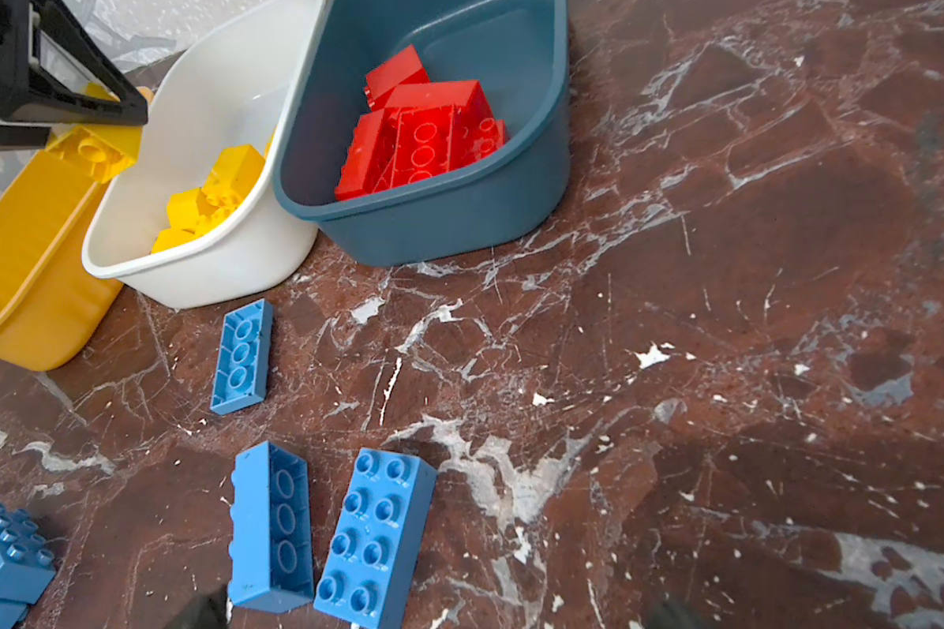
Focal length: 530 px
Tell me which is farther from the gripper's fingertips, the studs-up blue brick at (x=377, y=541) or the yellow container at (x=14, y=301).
yellow container
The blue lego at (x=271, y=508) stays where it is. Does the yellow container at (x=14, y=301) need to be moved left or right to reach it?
right
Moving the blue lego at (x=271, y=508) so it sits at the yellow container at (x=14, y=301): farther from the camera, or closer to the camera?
farther
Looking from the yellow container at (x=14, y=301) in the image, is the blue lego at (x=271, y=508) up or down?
down
